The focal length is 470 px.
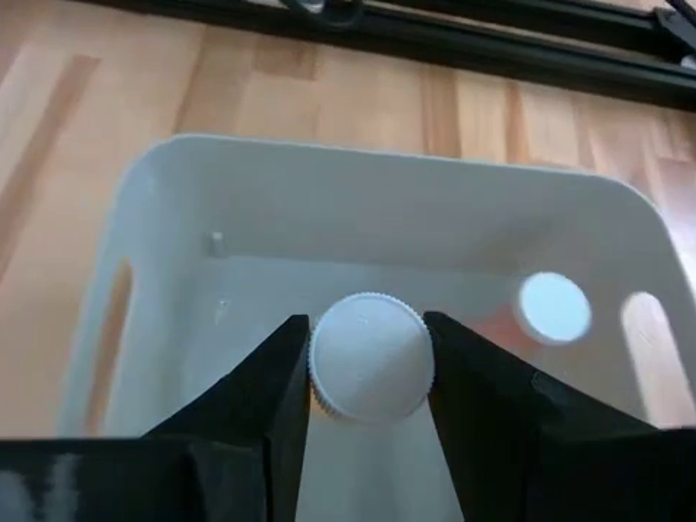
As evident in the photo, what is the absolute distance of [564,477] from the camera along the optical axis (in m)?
0.06

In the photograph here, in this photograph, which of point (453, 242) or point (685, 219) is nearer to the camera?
point (453, 242)

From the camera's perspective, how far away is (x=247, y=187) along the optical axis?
179 mm

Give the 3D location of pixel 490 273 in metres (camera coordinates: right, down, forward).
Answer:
(0.071, 0.006, 0.240)

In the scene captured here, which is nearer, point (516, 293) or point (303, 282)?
point (516, 293)

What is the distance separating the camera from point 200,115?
0.26 m

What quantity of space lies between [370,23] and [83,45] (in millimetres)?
173

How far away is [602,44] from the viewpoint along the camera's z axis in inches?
13.38

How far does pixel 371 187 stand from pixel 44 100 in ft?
0.64

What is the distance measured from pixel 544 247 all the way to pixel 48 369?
0.723ft

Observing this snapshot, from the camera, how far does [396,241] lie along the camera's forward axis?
0.704ft

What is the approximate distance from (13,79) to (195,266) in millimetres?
158

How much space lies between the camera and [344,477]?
191 mm

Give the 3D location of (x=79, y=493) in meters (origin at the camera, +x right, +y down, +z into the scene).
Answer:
(-0.021, 0.018, 0.035)

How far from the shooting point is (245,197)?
18.5cm

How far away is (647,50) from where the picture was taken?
340 millimetres

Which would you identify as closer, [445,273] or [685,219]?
[445,273]
